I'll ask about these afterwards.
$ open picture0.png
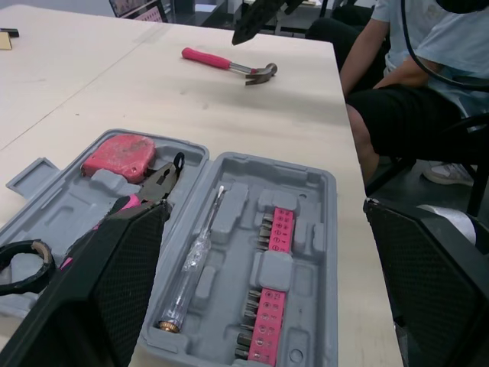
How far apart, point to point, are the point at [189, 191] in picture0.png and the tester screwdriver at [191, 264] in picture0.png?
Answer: 73 mm
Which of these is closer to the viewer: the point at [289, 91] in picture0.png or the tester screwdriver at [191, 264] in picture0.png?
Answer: the tester screwdriver at [191, 264] in picture0.png
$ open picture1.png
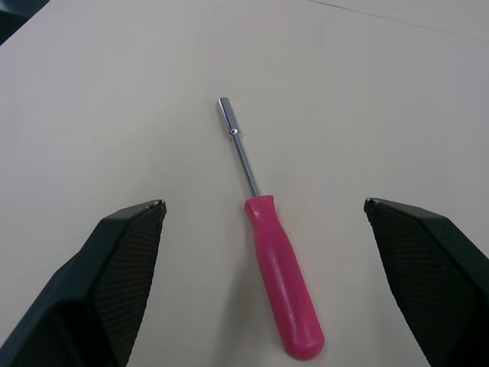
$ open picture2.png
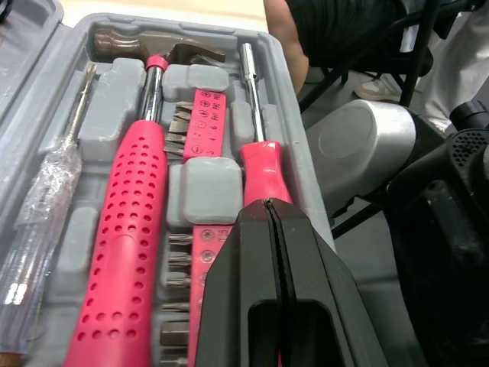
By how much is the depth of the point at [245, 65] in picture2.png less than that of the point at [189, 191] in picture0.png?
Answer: 98 mm
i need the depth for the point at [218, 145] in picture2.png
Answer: 123 mm
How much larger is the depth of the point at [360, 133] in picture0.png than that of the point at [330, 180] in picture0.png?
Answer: 513 mm
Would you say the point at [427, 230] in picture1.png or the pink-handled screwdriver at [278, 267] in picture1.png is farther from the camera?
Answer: the pink-handled screwdriver at [278, 267] in picture1.png
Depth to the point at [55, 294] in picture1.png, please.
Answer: 55 mm
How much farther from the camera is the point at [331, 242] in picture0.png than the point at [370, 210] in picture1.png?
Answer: 137 mm
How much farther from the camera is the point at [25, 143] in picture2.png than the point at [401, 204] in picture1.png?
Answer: 20 mm
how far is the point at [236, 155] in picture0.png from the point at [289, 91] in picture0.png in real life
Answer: 221 mm
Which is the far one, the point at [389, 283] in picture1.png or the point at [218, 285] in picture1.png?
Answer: the point at [218, 285] in picture1.png
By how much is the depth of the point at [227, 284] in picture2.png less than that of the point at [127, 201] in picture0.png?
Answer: 186 mm
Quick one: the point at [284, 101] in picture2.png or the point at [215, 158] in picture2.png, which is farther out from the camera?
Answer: the point at [284, 101] in picture2.png
